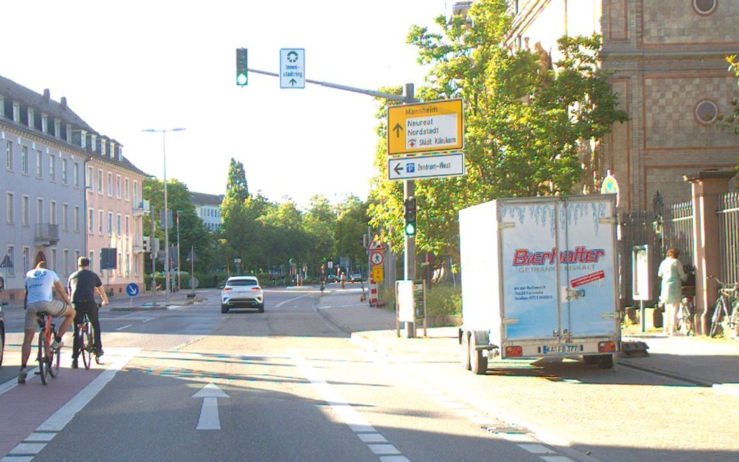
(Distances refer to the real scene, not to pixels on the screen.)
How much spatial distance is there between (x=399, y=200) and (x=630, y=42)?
695cm

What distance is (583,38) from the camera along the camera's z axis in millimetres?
29835

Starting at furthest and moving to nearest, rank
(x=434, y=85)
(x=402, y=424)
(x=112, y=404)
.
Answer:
(x=434, y=85) → (x=112, y=404) → (x=402, y=424)

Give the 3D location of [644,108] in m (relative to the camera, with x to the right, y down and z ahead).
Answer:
(6.90, -2.91, 27.55)

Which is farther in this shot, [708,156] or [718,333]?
[708,156]

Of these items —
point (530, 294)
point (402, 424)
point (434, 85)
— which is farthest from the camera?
point (434, 85)

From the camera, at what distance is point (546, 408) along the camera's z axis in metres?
12.9

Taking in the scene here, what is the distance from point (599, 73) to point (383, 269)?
18.9m

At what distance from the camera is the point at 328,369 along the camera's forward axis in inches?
723

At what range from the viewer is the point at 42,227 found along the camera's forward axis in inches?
3035

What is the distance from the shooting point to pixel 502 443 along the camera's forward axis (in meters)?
10.5

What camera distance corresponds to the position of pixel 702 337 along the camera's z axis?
70.3ft

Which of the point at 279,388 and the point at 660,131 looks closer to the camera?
the point at 279,388

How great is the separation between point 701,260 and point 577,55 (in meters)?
7.22

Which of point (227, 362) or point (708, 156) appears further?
point (708, 156)

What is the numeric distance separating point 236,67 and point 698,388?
536 inches

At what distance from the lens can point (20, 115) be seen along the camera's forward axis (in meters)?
74.6

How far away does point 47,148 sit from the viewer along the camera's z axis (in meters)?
78.3

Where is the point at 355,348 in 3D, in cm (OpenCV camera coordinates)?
(-32, 254, 2421)

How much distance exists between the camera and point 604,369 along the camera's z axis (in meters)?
16.9

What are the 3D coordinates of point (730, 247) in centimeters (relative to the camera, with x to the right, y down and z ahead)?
(695, 32, 2109)

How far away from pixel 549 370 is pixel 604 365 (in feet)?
3.95

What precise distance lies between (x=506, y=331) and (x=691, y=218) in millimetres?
8890
